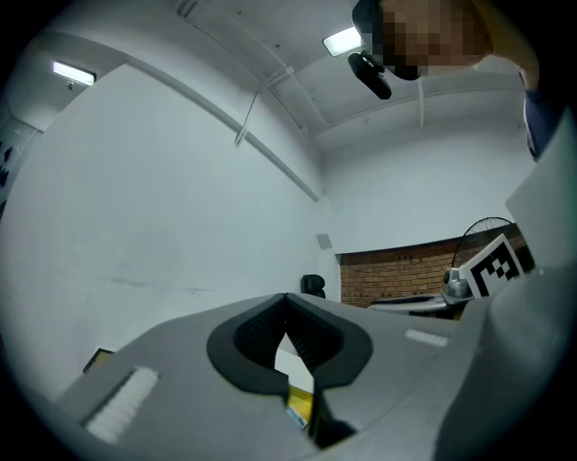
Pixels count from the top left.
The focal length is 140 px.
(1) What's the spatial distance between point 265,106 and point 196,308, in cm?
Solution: 180.2 cm
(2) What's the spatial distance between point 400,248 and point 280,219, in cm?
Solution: 141.1 cm
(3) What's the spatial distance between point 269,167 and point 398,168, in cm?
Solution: 164.3 cm
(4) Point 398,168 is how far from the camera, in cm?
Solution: 139.0 cm
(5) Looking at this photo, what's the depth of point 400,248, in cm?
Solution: 129.1 cm
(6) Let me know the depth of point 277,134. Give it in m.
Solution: 1.220 m
